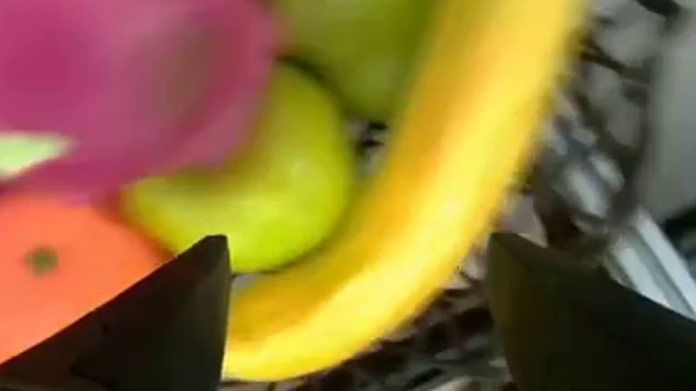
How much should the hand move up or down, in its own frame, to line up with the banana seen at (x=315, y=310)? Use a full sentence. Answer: The gripper's vertical error to the banana seen at (x=315, y=310), expressed in its own frame, is 4.6 centimetres down.
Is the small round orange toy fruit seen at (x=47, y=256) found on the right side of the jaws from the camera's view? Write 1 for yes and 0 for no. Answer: 0
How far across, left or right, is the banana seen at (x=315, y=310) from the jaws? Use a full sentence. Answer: The horizontal offset in the image from the tool tip to the banana seen at (x=315, y=310) is 0.6 centimetres left.
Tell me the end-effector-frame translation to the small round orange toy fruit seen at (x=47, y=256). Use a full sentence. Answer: Measured from the fingertips in the end effector's frame, the small round orange toy fruit seen at (x=47, y=256) lies 9.0 centimetres left, 3.8 centimetres down and 6.9 centimetres forward.
